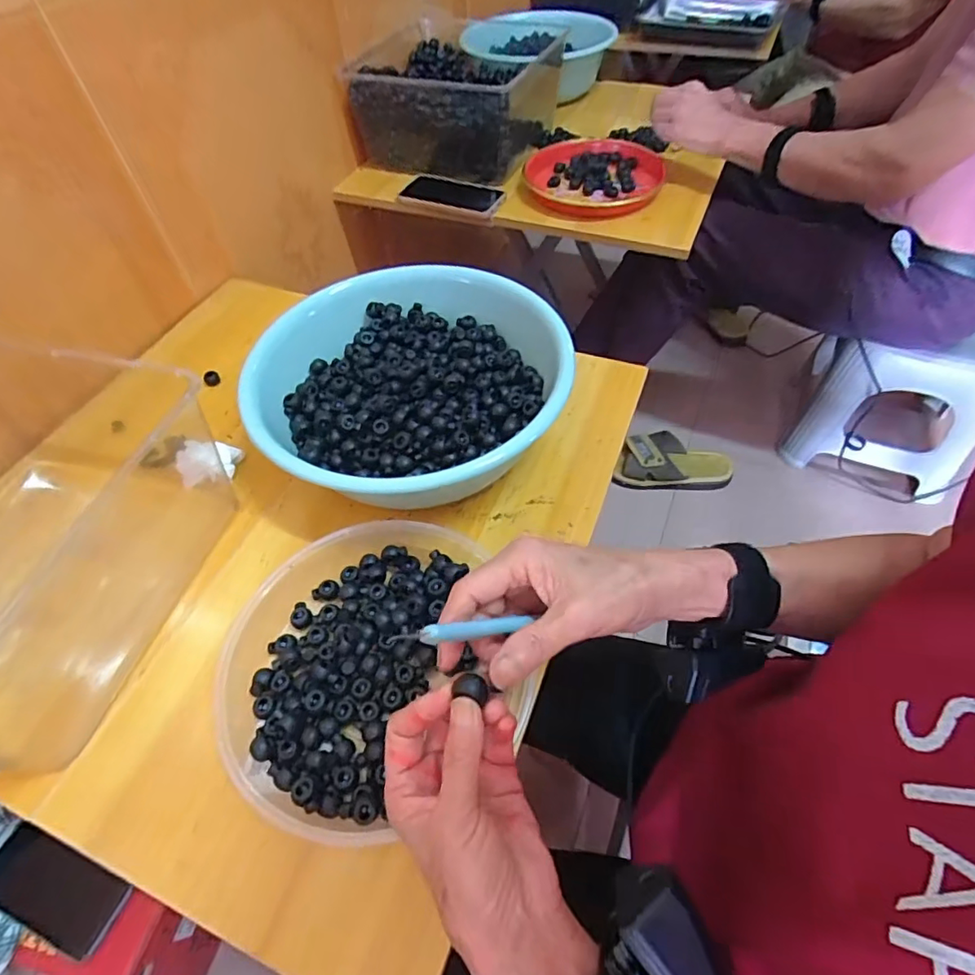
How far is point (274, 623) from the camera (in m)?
0.39
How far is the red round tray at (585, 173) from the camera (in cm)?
85.4
